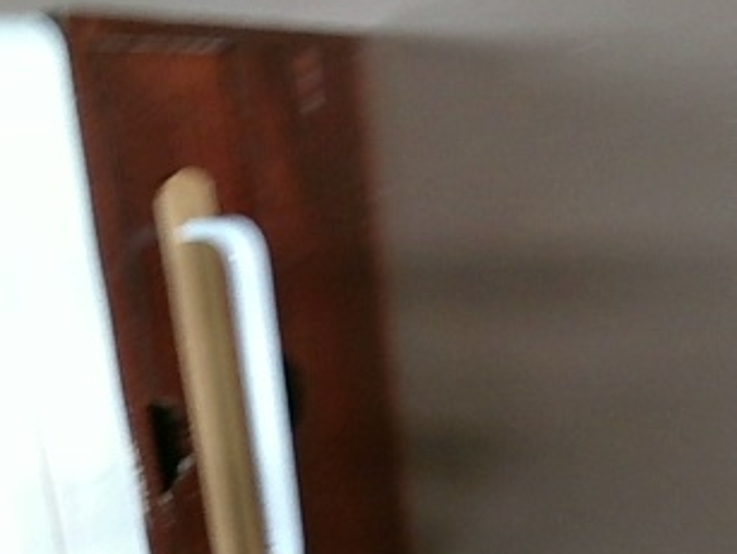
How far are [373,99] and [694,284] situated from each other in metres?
0.193

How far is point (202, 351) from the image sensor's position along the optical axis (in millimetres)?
398

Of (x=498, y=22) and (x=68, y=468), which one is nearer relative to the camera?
(x=68, y=468)

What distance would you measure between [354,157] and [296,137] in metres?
0.050

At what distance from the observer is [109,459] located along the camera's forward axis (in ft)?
1.191

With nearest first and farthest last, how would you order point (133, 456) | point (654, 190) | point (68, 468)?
point (68, 468) → point (133, 456) → point (654, 190)

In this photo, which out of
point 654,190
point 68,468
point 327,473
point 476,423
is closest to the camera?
point 68,468

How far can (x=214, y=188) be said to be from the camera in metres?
0.415

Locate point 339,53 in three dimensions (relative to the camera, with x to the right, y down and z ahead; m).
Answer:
(-0.015, -0.112, 0.494)

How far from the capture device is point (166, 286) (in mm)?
390

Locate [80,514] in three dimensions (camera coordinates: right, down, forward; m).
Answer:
(-0.112, 0.092, 0.349)

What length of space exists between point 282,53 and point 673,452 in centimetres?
27.2

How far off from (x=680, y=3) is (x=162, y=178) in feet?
0.775

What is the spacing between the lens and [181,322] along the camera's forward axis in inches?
15.60

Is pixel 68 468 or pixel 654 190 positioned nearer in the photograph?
pixel 68 468

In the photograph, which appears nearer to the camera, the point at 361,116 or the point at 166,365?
the point at 166,365

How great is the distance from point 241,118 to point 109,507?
0.183 meters

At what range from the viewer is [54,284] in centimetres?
34.4

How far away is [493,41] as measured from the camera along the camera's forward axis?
475mm

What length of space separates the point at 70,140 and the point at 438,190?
21.2 cm

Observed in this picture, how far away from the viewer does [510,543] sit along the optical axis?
1.700 ft

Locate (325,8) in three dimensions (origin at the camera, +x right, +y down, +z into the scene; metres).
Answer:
(-0.024, -0.142, 0.521)

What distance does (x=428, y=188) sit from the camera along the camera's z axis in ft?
1.666
